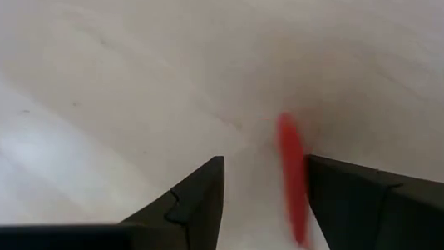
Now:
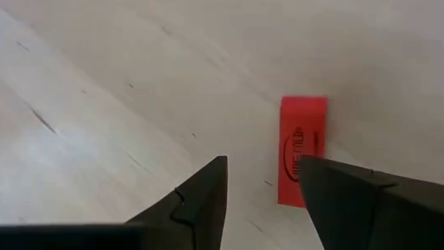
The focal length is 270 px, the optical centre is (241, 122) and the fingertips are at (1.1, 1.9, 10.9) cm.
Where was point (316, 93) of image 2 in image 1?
[276, 110]
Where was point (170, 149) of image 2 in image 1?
[119, 166]
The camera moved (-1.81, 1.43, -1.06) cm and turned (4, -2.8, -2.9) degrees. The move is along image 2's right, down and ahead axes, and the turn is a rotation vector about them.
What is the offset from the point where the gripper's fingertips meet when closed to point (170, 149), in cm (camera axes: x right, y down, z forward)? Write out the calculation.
Same point in image 1: (119, 166)
Lens distortion: small
Without the rotation = (119, 166) rotated by (-4, 2.8, 2.9) degrees = (131, 179)
Shift in x = 131 - 170 = -39 px
Pixels from centre = 131 - 241 = -110 px
Depth = (focal length * move right - pixels from centre * move ahead) / shift = (270 * (-1.81) - (-110) * (-1.06)) / (-39) = (-488.7 - 116.6) / (-39) = -605.3 / (-39) = 15.5 cm
Right of the camera = (x - centre x) * depth / focal length = (170 - 241) * 15.5 / 270 = -4.1 cm
Down from the camera = (y - centre y) * depth / focal length = (149 - 122) * 15.5 / 270 = 1.6 cm
From the fingertips = (right, down, depth) - fingertips = (-4.1, 1.6, 15.5) - (1.1, 1.9, 10.9) = (-5.2, -0.3, 4.6) cm
Would the fingertips close on that exact spot? no
